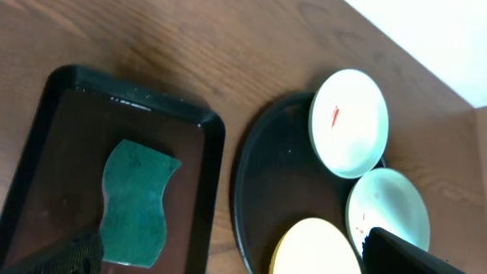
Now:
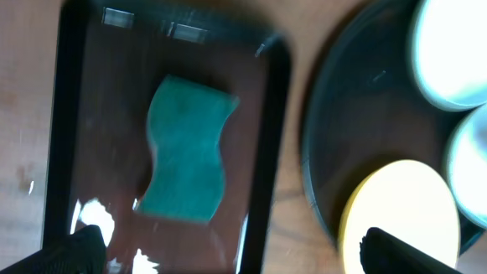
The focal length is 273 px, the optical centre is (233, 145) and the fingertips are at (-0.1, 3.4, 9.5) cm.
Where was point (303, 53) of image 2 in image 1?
[231, 131]
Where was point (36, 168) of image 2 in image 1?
out of view
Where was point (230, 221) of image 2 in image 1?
[170, 272]
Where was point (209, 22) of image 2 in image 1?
[160, 103]
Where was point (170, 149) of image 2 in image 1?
[120, 198]
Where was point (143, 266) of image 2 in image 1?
out of view
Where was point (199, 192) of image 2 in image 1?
[144, 238]
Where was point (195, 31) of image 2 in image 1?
[149, 108]
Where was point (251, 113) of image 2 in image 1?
[190, 175]
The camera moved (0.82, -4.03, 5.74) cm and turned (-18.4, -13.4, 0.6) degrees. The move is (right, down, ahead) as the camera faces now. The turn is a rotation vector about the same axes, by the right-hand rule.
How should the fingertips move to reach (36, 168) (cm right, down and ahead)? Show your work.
Match in image 1: out of view, so can't triangulate
Depth ≈ 23.0 cm
Right of the camera ≈ -16.8 cm
Down from the camera ≈ 2.0 cm
Offset = (right, down, depth) − fingertips = (-16.8, 2.0, 23.0) − (-0.1, 3.4, 9.5) = (-16.7, -1.4, 13.5) cm
Between the fingers? no
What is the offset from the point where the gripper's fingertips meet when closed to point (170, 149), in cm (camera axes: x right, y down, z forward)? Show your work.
Match in image 1: (120, 198)
Lens distortion: small
Corrected for the turn = (120, 198) rotated by (18.4, 13.4, -0.6) degrees = (191, 109)
Shift in y = 109 − 149 = -40 px
Pixels from centre = 109 − 145 = -36 px
Depth = (focal length × move down − pixels from centre × move ahead) / shift = (273 × (-4.03) − (-36) × 5.74) / (-40) = (-1100.19 − (-206.64)) / (-40) = -893.55 / (-40) = 22.3 cm
Right of the camera = (x − centre x) × depth / focal length = (170 − 233) × 22.3 / 273 = -5.1 cm
Down from the camera = (y − centre y) × depth / focal length = (149 − 145) × 22.3 / 273 = 0.3 cm
Offset = (right, down, depth) − fingertips = (-5.1, 0.3, 22.3) − (-0.1, 3.4, 9.5) = (-5.0, -3.1, 12.8) cm
Between the fingers? no
